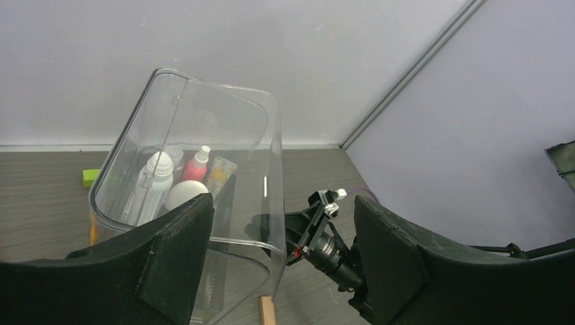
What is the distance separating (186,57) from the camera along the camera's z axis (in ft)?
1.875

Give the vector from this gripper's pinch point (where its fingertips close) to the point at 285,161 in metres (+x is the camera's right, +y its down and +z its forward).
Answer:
(-0.005, -0.027, 0.757)

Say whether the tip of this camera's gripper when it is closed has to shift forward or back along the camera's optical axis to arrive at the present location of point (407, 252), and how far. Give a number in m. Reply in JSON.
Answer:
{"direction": "back", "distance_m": 0.067}

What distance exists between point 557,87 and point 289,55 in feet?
2.060

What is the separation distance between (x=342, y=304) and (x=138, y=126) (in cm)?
59.1

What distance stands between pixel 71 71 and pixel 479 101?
37.27 inches

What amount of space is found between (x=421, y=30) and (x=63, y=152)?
0.928 metres

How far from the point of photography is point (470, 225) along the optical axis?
32.34 inches

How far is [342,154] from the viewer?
1.106 m

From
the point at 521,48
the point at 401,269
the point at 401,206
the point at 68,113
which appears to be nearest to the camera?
the point at 401,269

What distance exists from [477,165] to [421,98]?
26.2 centimetres

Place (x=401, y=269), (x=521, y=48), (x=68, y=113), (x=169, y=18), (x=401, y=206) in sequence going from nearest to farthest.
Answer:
1. (x=401, y=269)
2. (x=169, y=18)
3. (x=68, y=113)
4. (x=521, y=48)
5. (x=401, y=206)

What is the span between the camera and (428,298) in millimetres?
71

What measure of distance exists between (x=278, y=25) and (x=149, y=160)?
405 millimetres

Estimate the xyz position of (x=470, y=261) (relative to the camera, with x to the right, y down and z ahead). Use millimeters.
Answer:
(39, 21, 62)

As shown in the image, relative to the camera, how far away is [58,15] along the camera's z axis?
428 mm

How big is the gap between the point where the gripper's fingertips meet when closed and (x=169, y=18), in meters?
0.486

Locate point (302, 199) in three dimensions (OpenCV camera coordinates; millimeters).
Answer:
(42, 100, 839)

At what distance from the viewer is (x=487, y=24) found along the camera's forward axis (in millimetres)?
779

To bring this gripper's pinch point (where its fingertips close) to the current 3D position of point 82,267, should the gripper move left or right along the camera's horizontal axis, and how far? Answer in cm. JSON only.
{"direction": "left", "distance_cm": 3.7}

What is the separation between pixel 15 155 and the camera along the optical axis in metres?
0.534

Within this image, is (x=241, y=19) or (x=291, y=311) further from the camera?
(x=291, y=311)

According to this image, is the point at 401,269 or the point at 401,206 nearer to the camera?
the point at 401,269

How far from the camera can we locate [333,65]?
2.537ft

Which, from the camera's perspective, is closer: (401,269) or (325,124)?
(401,269)

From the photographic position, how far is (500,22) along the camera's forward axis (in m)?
0.756

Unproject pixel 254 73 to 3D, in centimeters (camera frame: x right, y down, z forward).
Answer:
(-7.6, -21.1, 68.0)
